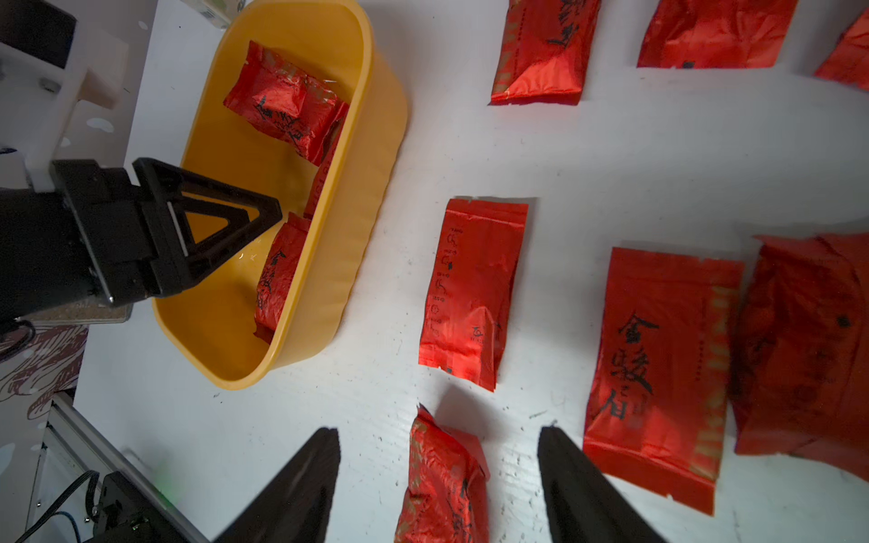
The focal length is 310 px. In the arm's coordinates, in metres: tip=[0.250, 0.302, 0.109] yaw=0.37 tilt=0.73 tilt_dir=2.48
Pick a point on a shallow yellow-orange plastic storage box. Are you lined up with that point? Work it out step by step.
Shallow yellow-orange plastic storage box: at (318, 32)
Spot straight below the gripper: (506, 381)
Gap right in the image ≈ -0.120 m
Gap up in the image ≈ 0.229 m
Image right, in the arm's axes = (cos(yaw), sin(yaw)) = (cos(0.37), sin(0.37)) = (0.932, 0.362)
Image up, in the arm's axes = (-sin(yaw), cos(yaw)) = (-0.362, 0.932)
Move = gap right × image right + gap up × image up = -0.120 × (0.932, 0.362) + 0.229 × (-0.362, 0.932) = (-0.195, 0.170) m
New position = tip + move = (0.250, 0.302) + (-0.195, 0.170) = (0.055, 0.472) m
Length of the move = √((-0.195)² + 0.170²) = 0.259 m
Lined up (within 0.02 m)? 0.259 ≥ 0.02, so no
